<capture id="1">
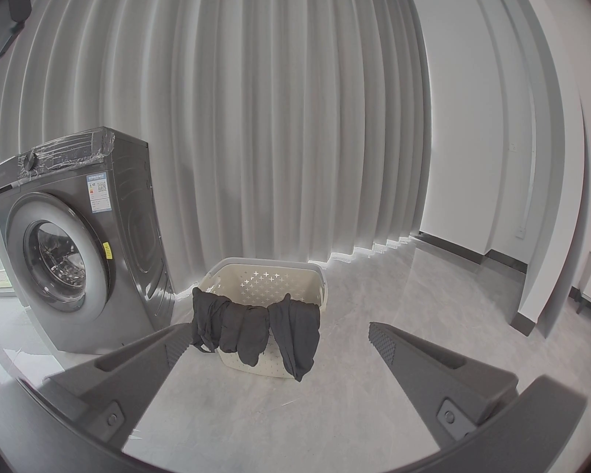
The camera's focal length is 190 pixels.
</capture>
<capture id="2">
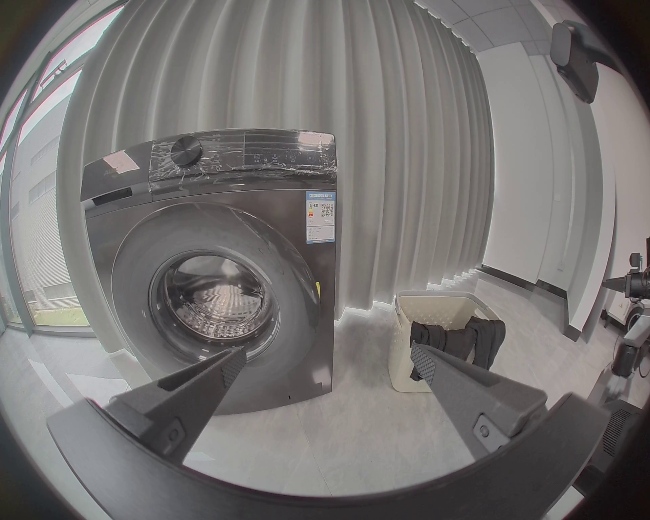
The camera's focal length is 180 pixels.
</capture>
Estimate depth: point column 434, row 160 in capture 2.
Somewhere near 100.4 centimeters.
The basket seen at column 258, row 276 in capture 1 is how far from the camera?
About 72.1 centimeters.
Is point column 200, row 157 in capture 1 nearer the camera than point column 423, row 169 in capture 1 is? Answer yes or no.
yes
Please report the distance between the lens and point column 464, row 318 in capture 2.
It's roughly 63.4 centimeters from the lens.
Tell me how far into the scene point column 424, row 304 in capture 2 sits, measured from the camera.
The depth is 68.3 centimeters.
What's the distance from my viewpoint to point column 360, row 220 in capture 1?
Somewhere near 145.7 centimeters.
